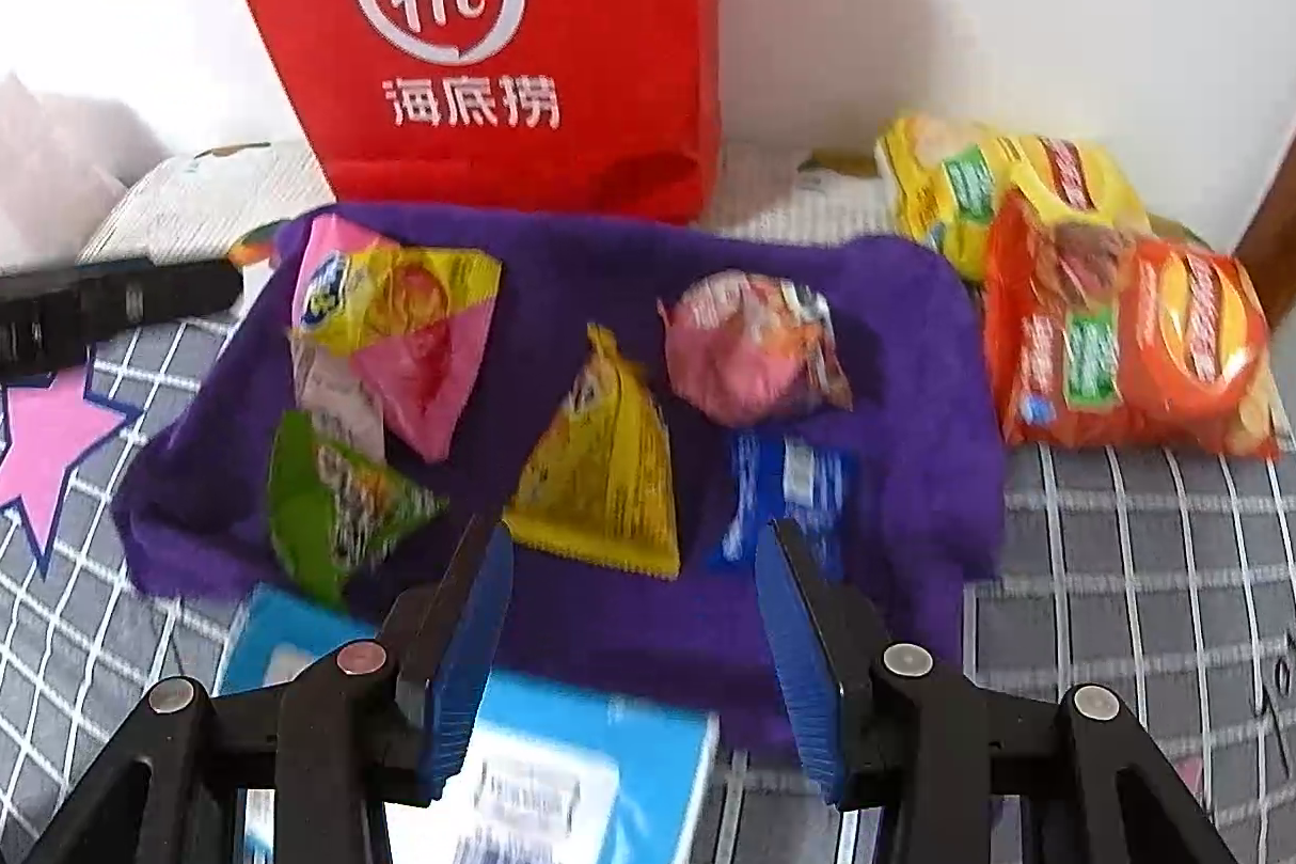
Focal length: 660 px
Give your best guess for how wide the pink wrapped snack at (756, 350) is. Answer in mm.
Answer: Maybe 66 mm.
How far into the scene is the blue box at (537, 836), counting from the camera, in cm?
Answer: It's roughly 14.0 cm from the lens.
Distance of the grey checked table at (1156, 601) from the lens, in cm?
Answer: Close to 20.7 cm.
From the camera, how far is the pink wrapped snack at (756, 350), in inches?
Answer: I'd estimate 9.6 in.
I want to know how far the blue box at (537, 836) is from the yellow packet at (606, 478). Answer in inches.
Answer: Just about 4.9 in.
